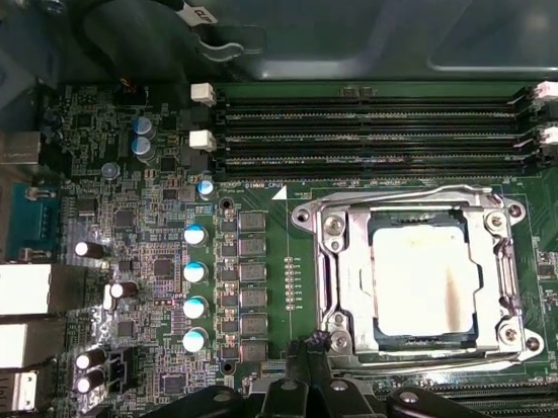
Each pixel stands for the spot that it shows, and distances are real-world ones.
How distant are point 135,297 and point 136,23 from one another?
0.347 ft

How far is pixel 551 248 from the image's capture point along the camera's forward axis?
0.577 feet

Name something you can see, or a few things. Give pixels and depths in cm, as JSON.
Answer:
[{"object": "cpu", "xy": [425, 282], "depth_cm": 16.3}, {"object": "motherboard", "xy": [261, 259], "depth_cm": 16.7}]

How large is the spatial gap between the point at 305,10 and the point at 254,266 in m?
0.099

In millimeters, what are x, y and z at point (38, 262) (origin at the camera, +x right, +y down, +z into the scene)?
(-98, 22, 162)

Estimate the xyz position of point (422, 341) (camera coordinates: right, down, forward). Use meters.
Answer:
(0.058, 0.053, 0.160)

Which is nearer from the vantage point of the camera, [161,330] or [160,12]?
[160,12]

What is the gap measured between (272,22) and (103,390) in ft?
0.513

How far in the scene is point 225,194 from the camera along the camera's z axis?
0.174 metres

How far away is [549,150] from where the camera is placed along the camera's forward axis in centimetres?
16.8

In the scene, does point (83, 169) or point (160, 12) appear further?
point (83, 169)

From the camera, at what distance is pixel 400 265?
164mm

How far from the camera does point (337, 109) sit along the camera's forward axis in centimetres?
18.1

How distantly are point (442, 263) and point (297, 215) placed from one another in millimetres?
63

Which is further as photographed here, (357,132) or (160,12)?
(357,132)

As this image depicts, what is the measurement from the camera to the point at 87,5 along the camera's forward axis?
0.124m

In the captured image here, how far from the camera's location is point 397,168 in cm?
17.8

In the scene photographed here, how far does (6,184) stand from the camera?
0.502 ft
